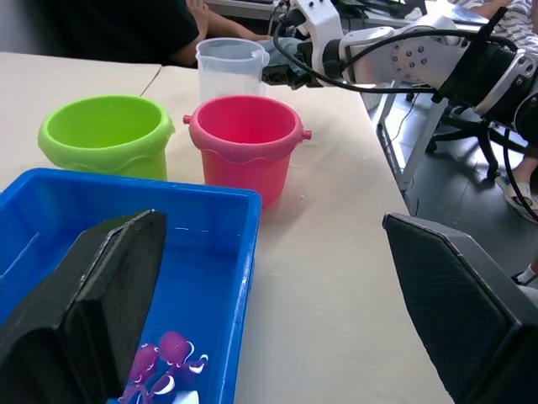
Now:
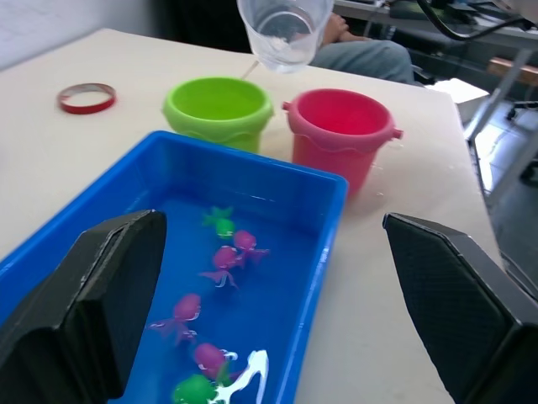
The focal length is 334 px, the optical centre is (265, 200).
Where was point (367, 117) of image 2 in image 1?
[274, 121]
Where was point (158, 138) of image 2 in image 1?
[35, 177]
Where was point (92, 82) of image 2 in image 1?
out of view
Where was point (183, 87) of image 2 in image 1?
[62, 112]
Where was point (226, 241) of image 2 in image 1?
hidden
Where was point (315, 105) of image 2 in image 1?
[217, 116]
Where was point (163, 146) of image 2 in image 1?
[43, 185]
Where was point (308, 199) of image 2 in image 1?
[223, 221]
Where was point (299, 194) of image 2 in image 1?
[212, 217]
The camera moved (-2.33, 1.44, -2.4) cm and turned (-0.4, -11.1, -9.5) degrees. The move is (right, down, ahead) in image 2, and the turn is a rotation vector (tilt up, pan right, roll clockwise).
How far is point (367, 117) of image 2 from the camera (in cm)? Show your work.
Match in image 1: (274, 121)
Lens distortion: small
Without the rotation = (274, 121) rotated by (0.4, 11.1, 9.5) degrees = (353, 124)
Parallax in x = 353 - 367 = -14 px
Pixels from centre = 353 - 265 = 88 px
Depth = (focal length · move right - pixels from centre · move ahead) / parallax = (334 · (-2.33) - 88 · (-2.4)) / (-14) = (-778.22 - (-211.2)) / (-14) = -567.02 / (-14) = 40.5 cm
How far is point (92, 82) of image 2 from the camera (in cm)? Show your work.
Match in image 1: out of view, so can't triangulate
Depth ≈ 61.0 cm
